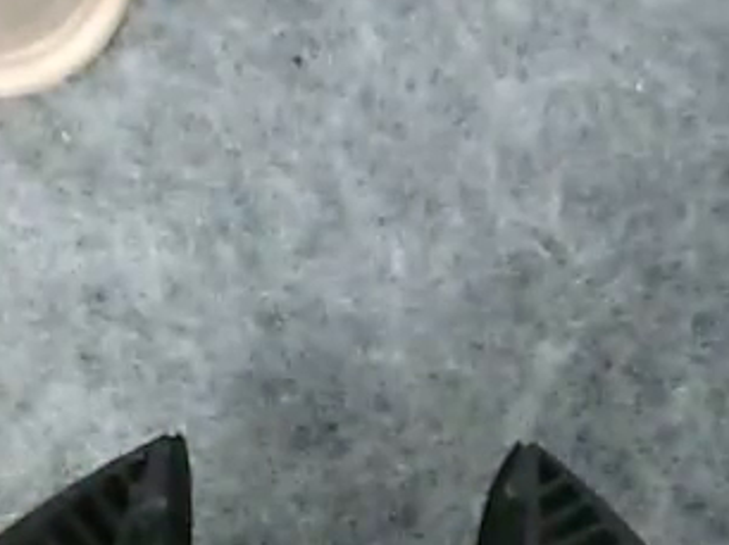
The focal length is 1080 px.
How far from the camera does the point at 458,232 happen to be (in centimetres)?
14.4

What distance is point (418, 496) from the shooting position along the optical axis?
141 mm

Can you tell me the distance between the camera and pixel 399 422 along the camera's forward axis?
141 mm

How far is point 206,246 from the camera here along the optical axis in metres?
0.143

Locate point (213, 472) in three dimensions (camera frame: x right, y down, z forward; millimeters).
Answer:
(-20, 26, 139)

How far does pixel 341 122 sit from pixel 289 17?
1.6 cm

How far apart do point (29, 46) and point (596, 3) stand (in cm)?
7.6

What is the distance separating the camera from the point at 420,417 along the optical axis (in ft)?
0.465

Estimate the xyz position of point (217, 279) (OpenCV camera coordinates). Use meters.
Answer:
(-0.019, 0.001, 0.142)

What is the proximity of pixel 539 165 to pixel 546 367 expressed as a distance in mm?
27

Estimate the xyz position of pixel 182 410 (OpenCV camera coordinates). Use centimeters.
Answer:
(-2.4, 1.8, 14.0)

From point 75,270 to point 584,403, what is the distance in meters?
0.069

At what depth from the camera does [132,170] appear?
14.3 centimetres

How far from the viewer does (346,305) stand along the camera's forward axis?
143mm

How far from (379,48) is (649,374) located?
0.055m

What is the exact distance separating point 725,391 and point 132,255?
7.8 cm

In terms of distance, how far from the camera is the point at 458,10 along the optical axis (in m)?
0.148

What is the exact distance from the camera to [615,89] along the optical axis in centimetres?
14.7
